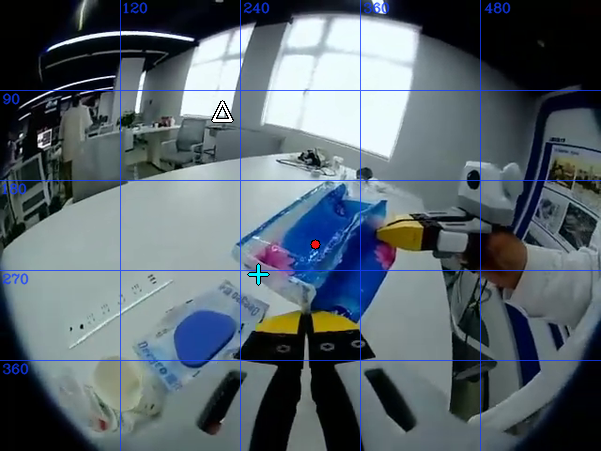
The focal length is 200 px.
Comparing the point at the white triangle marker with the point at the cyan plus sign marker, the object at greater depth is the point at the white triangle marker.
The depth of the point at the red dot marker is 13.8 centimetres.
